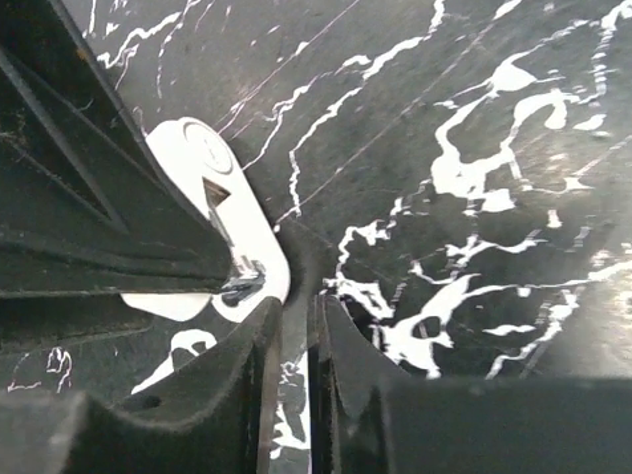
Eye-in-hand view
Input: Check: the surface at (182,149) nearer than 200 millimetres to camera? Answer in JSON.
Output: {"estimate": true}
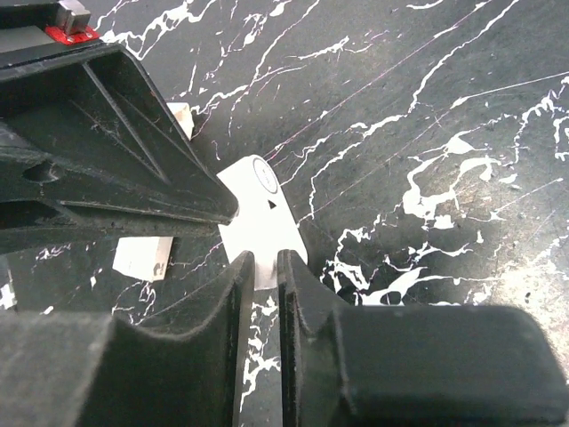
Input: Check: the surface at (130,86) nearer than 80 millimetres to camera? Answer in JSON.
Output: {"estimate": false}
